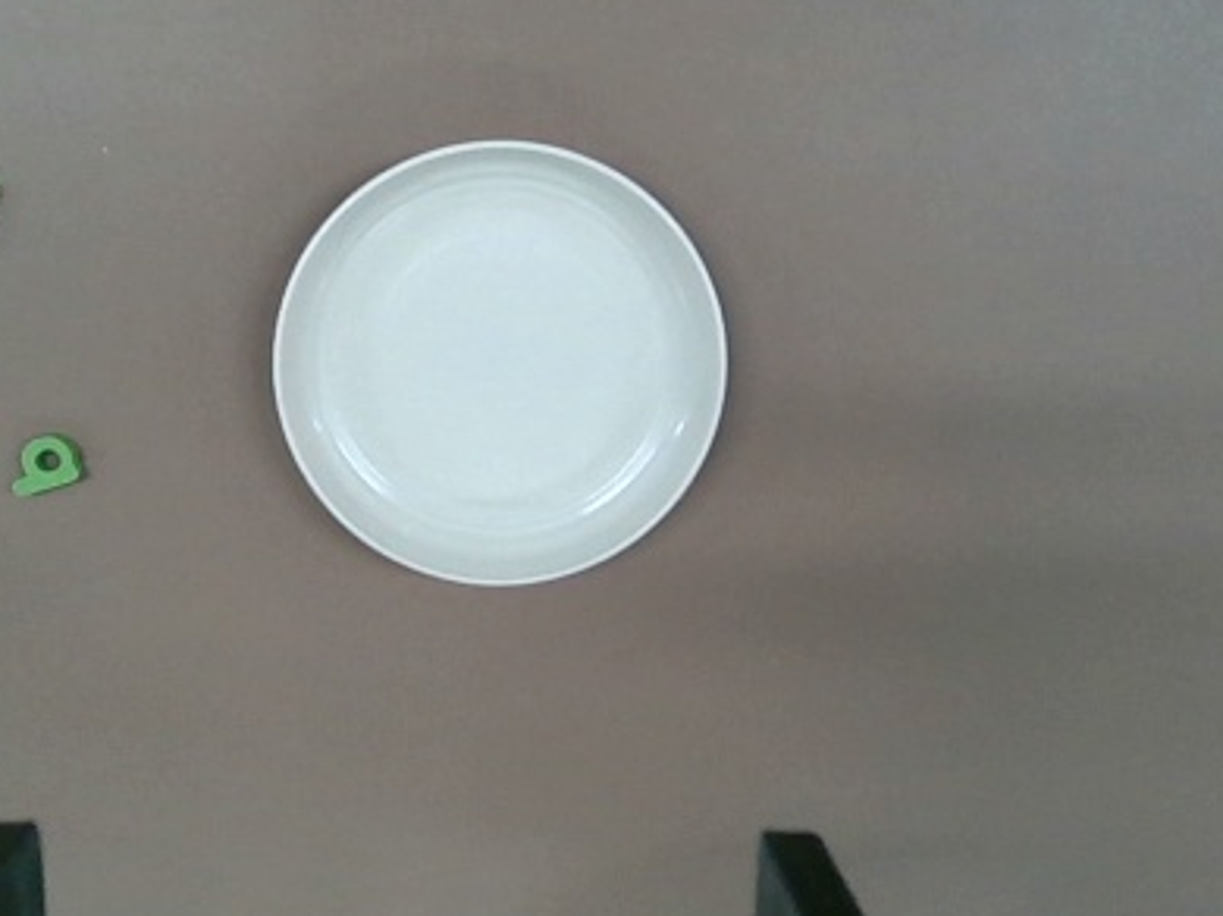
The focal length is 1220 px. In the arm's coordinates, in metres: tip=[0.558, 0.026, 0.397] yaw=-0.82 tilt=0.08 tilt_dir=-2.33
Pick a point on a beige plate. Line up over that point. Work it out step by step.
Beige plate: at (500, 365)
Going straight down, the gripper lands at: (452, 373)
Error right in the image ≈ 0.021 m
Error up in the image ≈ 0.004 m
Image right, in the arm's axes = (cos(yaw), sin(yaw)) = (cos(-0.82), sin(-0.82)) = (0.682, -0.731)
Image up, in the arm's axes = (-sin(yaw), cos(yaw)) = (0.731, 0.682)
Move = error right × image right + error up × image up = 0.021 × (0.682, -0.731) + 0.004 × (0.731, 0.682) = (0.017, -0.013) m
New position = tip + move = (0.558, 0.026) + (0.017, -0.013) = (0.575, 0.013) m
Distance to move = √(0.017² + (-0.013)²) = 0.021 m
Lined up before moving (within 0.02 m)? 0.021 ≥ 0.02, so no
